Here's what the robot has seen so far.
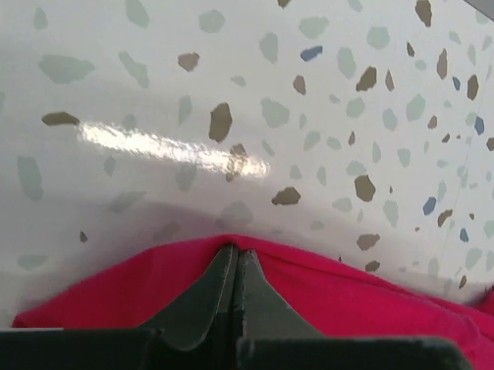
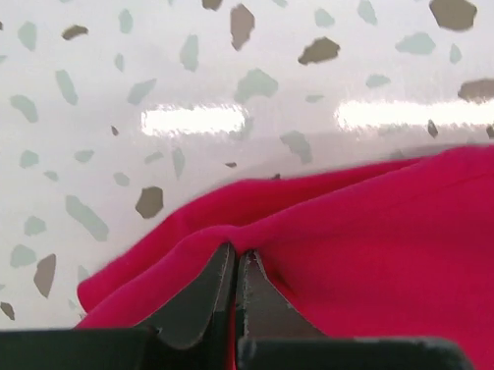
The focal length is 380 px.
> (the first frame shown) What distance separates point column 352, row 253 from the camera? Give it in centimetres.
25.8
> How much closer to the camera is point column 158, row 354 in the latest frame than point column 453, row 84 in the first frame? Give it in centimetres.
24.0
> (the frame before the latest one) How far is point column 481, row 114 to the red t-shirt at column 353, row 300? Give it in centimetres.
19.9
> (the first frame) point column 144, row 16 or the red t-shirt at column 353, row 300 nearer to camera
point column 144, row 16
